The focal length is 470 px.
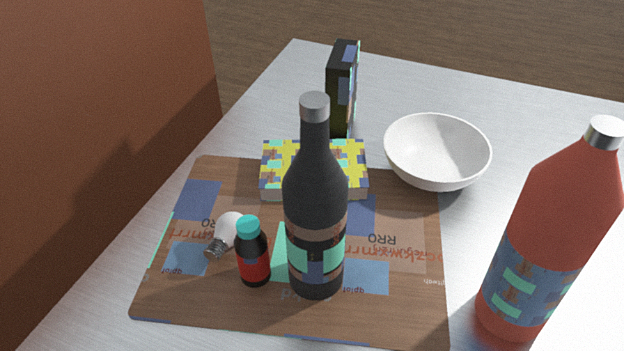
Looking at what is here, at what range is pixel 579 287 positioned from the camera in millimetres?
651

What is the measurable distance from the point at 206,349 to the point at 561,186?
0.446 meters

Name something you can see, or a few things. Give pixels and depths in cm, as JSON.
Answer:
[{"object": "bowl", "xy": [437, 151], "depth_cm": 84.3}, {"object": "bulb", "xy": [222, 236], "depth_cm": 67.0}, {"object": "bottle", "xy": [315, 205], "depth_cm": 50.7}]

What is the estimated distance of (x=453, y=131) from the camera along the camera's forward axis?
2.743 ft

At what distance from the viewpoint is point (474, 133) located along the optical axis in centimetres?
80.7

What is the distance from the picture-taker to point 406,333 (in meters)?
0.603

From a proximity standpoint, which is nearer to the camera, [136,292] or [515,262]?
[515,262]

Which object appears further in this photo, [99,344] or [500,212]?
[500,212]

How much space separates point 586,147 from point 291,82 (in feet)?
2.258

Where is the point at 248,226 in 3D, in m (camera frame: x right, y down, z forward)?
(-0.079, 0.063, 0.588)

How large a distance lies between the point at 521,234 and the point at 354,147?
37.4cm

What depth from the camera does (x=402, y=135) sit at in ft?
2.744

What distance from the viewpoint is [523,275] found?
51.3 cm

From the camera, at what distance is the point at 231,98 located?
2.243 metres

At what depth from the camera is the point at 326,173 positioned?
0.498 m

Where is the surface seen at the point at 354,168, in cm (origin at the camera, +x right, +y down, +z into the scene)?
(6.9, -1.2, 78.0)

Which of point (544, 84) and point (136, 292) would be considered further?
point (544, 84)

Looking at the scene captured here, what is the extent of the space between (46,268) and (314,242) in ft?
2.224
